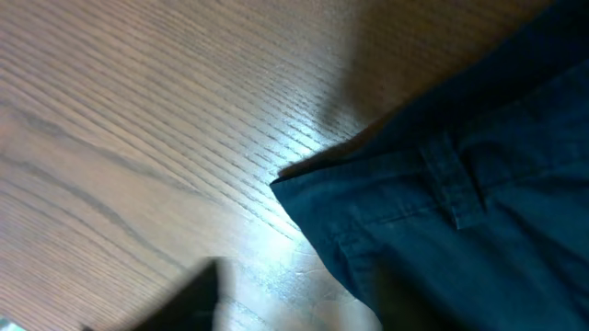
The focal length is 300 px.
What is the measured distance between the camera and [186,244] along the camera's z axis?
0.659 ft

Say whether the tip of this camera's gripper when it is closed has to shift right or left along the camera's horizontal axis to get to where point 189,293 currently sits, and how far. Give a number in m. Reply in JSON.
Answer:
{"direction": "left", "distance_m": 0.023}

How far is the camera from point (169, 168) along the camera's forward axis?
0.182 meters

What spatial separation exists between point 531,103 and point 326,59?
0.086 m

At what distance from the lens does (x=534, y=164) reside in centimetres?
12.6

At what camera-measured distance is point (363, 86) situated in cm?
13.6

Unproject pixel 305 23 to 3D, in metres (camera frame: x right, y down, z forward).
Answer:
(0.003, -0.064, 0.133)

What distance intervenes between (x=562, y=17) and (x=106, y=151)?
0.786 ft

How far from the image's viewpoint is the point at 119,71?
0.168m

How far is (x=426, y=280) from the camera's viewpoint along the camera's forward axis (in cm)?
15.9

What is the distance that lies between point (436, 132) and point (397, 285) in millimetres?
84

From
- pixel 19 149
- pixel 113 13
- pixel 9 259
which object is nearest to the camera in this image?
pixel 113 13

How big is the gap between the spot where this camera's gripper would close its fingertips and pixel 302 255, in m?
0.085

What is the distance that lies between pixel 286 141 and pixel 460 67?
3.33 inches

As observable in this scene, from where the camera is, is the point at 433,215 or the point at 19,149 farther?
the point at 19,149

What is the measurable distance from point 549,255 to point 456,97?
0.282 feet

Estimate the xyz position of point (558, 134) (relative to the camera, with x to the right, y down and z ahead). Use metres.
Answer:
(0.106, -0.013, 0.120)

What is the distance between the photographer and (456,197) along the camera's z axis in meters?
0.137

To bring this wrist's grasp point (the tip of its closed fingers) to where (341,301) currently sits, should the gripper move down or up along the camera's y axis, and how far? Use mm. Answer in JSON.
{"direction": "down", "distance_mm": 49}

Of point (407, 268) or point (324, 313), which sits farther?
point (324, 313)

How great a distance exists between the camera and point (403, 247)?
0.154 metres

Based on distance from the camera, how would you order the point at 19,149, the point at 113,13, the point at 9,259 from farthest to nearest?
the point at 9,259
the point at 19,149
the point at 113,13

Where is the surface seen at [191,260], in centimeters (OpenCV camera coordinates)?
(-7.3, 6.5, 20.5)

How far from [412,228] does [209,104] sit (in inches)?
4.85

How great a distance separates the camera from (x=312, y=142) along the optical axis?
5.97 inches

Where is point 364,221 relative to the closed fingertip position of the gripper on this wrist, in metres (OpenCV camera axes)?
(0.036, -0.005, 0.059)

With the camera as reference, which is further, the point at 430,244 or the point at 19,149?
the point at 19,149
